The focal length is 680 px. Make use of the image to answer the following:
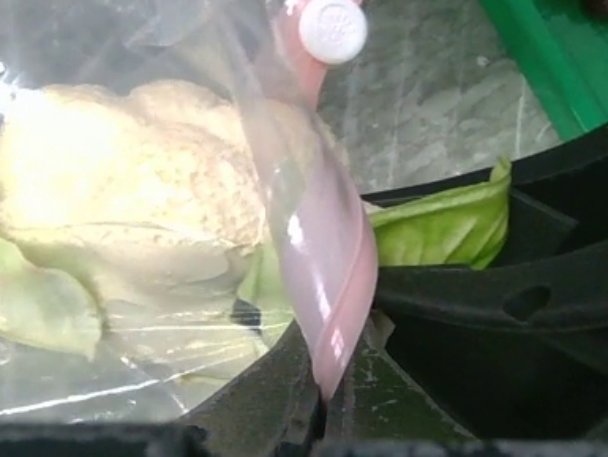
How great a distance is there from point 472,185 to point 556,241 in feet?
0.080

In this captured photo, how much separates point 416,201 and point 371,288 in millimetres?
38

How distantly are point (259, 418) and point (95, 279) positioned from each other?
89mm

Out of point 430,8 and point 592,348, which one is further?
point 430,8

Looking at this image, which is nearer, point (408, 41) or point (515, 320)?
point (515, 320)

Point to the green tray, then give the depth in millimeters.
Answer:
(521, 33), 356 millimeters

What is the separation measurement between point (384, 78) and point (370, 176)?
0.057 meters

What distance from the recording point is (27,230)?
0.157m

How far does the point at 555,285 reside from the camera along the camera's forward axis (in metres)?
0.119

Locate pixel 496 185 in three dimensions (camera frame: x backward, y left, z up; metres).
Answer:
(-0.155, -0.045, 0.010)

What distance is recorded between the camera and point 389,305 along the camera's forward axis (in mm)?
142

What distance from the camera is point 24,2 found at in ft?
1.209

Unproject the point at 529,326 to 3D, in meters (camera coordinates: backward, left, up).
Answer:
(-0.118, -0.040, -0.017)

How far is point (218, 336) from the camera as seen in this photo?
0.170 metres

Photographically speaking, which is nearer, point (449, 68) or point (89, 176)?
point (89, 176)

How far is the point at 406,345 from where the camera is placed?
0.481ft

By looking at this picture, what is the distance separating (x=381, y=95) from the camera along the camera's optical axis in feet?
1.289

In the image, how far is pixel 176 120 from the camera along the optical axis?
6.20 inches
